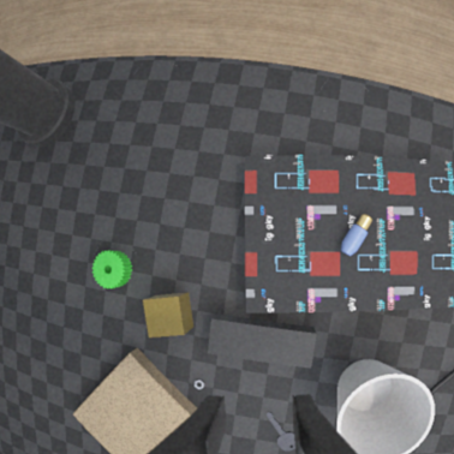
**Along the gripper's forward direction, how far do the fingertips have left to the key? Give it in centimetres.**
20.8 cm

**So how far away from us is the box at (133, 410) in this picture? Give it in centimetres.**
33.8 cm

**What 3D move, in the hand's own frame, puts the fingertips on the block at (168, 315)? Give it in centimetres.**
9.6 cm to the left; 1.1 cm up; 17.6 cm forward

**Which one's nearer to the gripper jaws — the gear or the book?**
The book

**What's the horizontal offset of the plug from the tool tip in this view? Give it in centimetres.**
8.1 cm to the right

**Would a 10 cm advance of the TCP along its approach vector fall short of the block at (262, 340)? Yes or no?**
Yes

